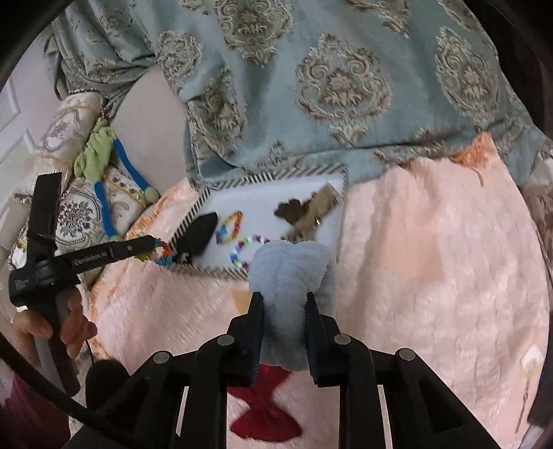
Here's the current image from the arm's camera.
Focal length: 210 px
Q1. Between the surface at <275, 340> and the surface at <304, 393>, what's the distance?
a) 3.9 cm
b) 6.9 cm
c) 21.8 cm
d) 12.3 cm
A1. d

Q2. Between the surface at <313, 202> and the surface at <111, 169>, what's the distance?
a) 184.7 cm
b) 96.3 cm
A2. b

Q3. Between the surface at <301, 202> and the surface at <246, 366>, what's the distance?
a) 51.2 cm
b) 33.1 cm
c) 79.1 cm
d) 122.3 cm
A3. b

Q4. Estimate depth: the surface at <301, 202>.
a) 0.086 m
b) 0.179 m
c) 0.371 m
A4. c

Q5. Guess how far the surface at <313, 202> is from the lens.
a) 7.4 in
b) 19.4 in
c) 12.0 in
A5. c

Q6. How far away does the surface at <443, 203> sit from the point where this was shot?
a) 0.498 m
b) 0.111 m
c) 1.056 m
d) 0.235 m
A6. d

